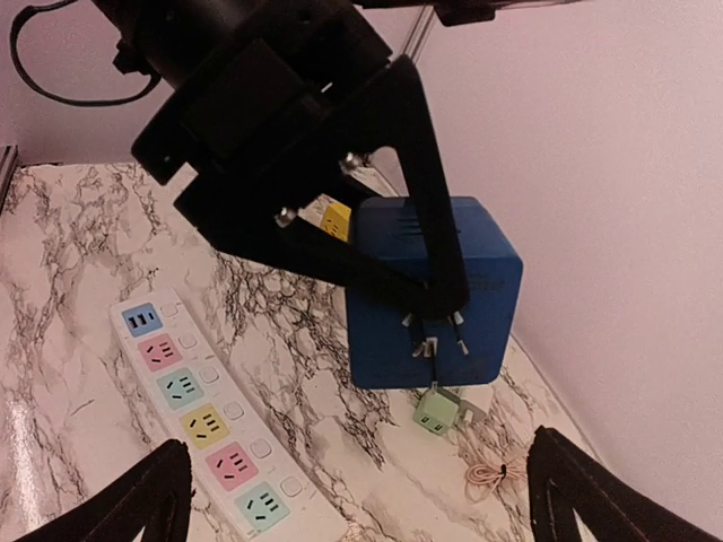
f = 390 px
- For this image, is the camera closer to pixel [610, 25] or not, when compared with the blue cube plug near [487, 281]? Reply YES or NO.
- NO
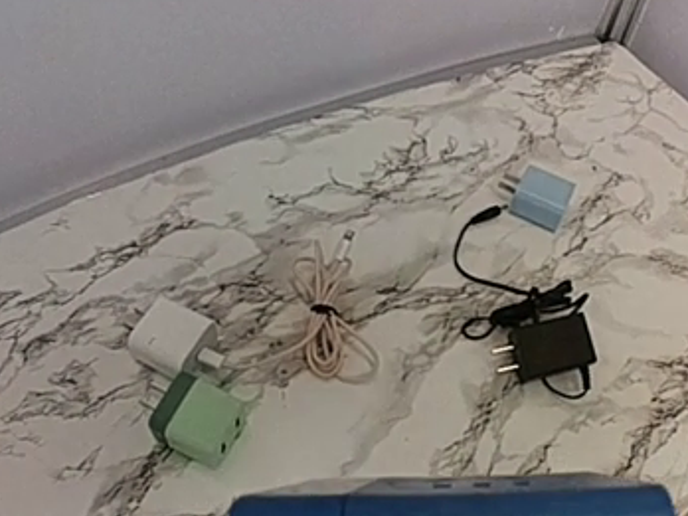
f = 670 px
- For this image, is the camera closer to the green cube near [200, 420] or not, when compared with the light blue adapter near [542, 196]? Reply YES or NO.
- YES
